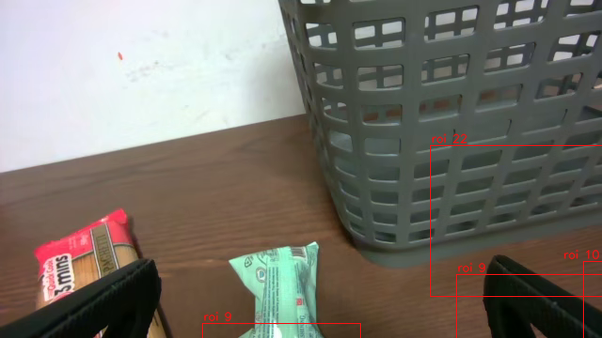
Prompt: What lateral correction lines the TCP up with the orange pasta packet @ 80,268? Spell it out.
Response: Left: twenty-two centimetres

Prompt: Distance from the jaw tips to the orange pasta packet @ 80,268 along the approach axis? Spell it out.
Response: Fifteen centimetres

